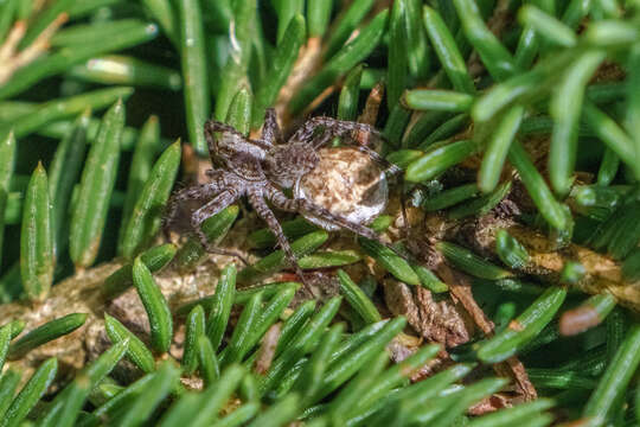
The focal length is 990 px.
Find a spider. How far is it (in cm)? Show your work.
Position in the image: (269, 177)
Edge pixels: (170, 198), (397, 167)
Span in pixels = sqrt((397 - 170)**2 + (198 - 167)**2) = 229 px
True span ~ 1.5 cm
Depth = focal length * true span / span in pixels = 990 * 1.5 / 229 = 6.5 cm
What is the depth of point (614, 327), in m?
0.047
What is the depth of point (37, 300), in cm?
5.6
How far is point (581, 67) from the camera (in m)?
0.039
